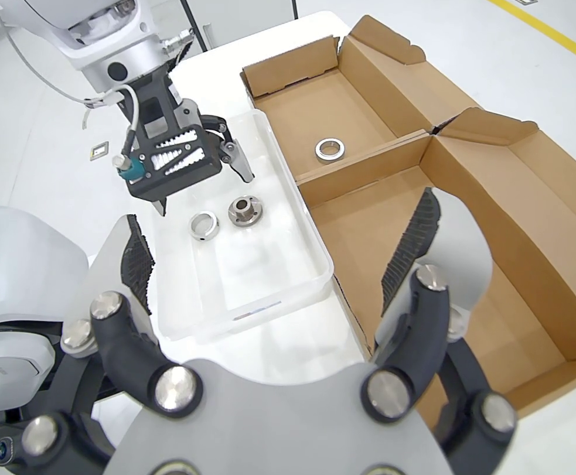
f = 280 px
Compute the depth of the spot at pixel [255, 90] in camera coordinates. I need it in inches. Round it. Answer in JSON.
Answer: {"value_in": 22}
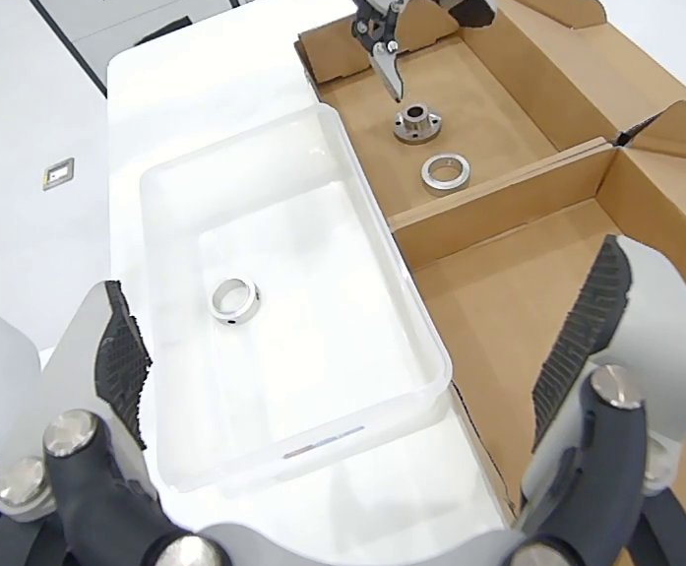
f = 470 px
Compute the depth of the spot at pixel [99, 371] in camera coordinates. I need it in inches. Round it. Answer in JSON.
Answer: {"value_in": 4}
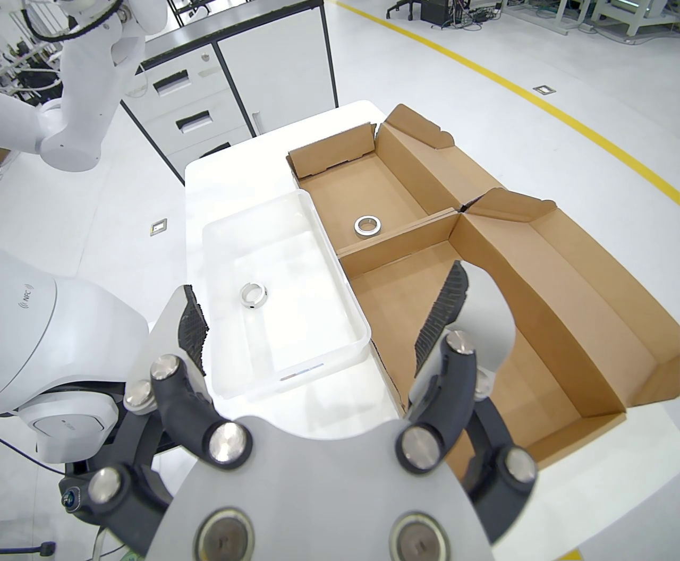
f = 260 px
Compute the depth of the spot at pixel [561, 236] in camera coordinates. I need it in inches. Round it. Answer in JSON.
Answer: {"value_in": 18}
